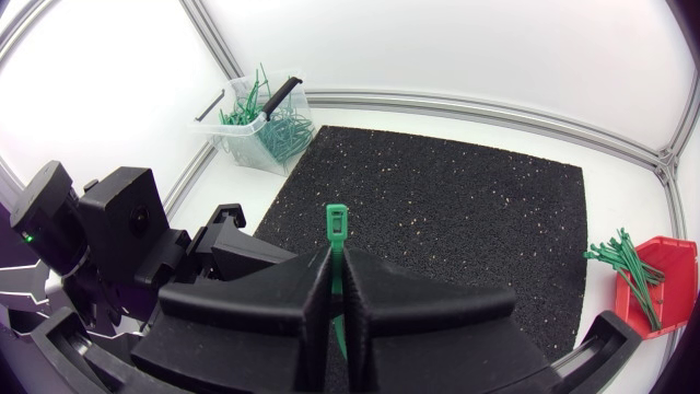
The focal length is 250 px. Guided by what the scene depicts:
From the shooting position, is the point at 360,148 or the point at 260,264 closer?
the point at 260,264

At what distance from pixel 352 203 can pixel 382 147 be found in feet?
0.45

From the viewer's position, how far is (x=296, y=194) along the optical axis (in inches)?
19.37

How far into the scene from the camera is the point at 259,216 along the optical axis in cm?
50.4

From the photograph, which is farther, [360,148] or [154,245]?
[360,148]

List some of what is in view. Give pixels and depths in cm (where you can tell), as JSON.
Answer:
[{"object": "aluminium frame rail", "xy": [492, 115], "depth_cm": 44.0}, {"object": "transparent bin", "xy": [257, 137]}]

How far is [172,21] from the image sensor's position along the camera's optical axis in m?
0.48

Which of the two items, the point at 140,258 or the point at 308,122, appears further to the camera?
the point at 308,122

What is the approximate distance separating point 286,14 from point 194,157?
1.636 feet

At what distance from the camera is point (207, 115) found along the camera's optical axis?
1.870 ft

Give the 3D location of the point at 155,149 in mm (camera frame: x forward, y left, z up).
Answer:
(568, 528, 101)

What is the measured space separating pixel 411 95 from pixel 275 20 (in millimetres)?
397

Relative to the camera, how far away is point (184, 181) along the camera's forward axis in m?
0.64

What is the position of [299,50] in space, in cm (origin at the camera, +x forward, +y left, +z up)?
(58.6, 10.8, 35.5)

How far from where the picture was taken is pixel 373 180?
455 mm

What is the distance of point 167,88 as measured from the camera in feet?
1.81

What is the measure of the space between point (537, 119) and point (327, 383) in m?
0.61

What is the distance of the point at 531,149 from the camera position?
39.1 centimetres
